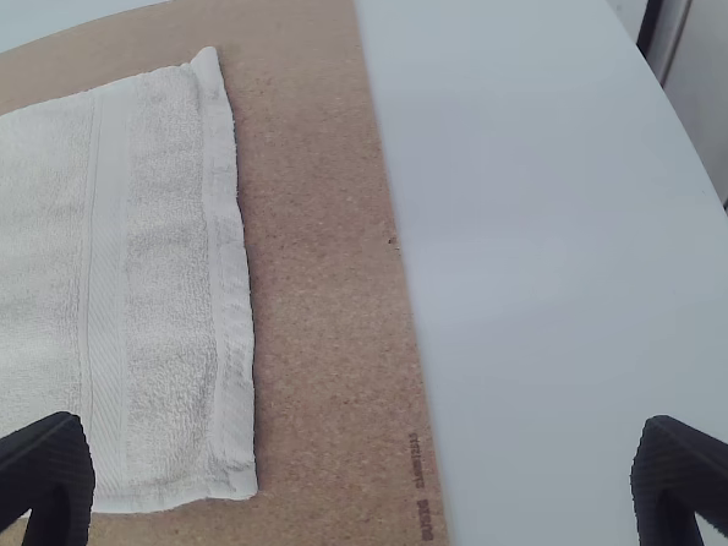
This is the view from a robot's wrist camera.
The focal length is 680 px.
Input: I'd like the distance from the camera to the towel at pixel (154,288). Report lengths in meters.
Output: Approximately 0.315 meters.
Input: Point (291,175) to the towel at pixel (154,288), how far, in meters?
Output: I get 0.091 meters.
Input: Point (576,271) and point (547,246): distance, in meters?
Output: My estimate is 0.019 meters.
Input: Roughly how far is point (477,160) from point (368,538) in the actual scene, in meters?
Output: They're about 0.196 meters apart.
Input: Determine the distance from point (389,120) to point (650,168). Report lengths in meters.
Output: 0.146 meters
